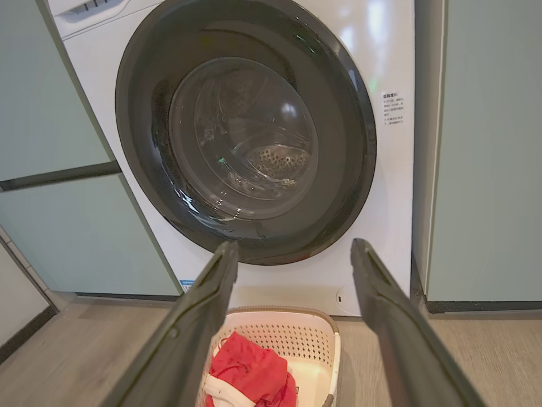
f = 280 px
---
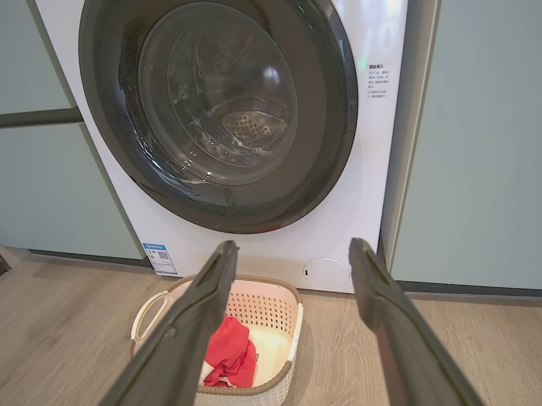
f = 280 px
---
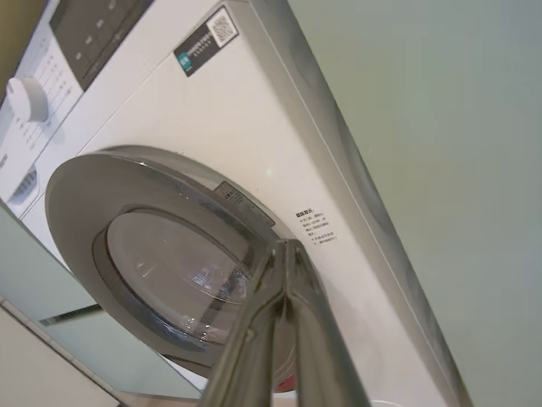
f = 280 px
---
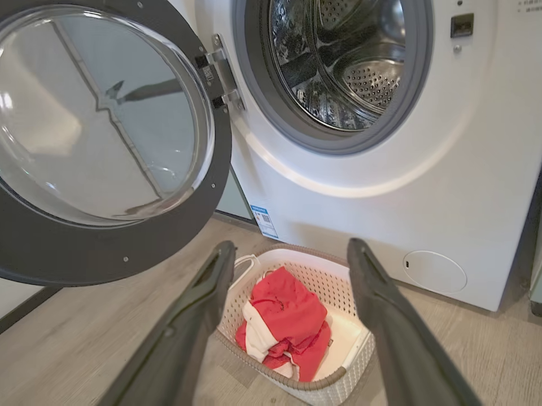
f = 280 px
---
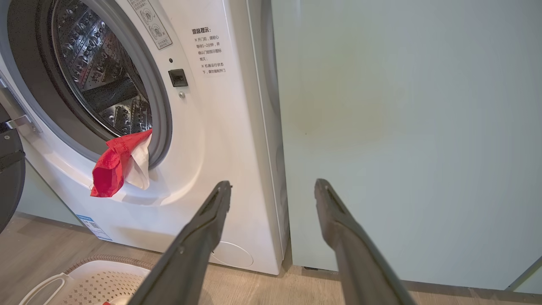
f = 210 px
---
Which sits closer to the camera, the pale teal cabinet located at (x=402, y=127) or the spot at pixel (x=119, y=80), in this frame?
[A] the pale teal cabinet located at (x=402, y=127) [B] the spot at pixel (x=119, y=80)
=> [A]
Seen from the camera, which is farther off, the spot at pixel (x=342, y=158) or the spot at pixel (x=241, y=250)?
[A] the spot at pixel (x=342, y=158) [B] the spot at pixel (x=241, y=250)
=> [B]
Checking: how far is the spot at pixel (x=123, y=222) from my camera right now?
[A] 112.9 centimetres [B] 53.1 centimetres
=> [B]
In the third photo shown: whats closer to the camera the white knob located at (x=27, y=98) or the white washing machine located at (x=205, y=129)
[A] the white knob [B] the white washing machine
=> [B]
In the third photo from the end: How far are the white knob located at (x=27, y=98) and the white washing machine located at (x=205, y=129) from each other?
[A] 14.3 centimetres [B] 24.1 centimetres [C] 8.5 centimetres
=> [B]
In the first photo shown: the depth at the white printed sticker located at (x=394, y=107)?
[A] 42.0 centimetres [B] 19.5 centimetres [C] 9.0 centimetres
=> [A]
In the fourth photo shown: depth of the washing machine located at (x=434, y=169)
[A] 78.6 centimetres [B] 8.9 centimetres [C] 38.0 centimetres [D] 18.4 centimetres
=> [C]
